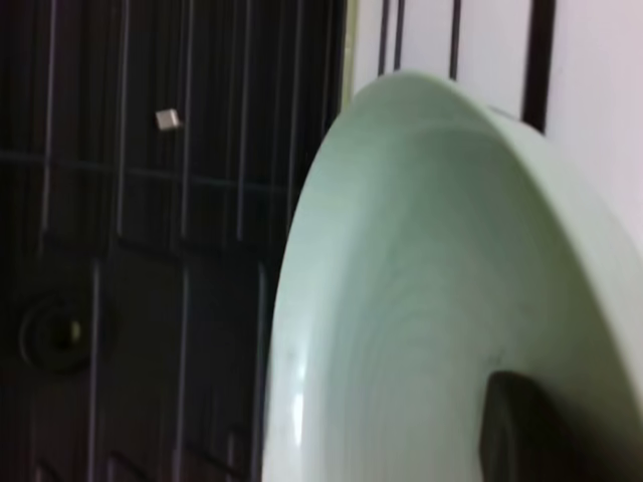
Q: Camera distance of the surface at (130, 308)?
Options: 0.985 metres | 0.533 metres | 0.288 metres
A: 0.288 metres
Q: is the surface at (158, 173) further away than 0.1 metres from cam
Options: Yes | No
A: Yes
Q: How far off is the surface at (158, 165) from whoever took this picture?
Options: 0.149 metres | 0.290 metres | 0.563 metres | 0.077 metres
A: 0.290 metres
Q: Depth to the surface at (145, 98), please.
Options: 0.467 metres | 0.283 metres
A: 0.283 metres
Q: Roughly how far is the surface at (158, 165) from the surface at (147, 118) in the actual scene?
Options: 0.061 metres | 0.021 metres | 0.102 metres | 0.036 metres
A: 0.021 metres
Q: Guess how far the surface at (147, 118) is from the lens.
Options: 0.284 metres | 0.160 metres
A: 0.284 metres
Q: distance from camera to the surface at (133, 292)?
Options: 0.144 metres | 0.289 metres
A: 0.289 metres
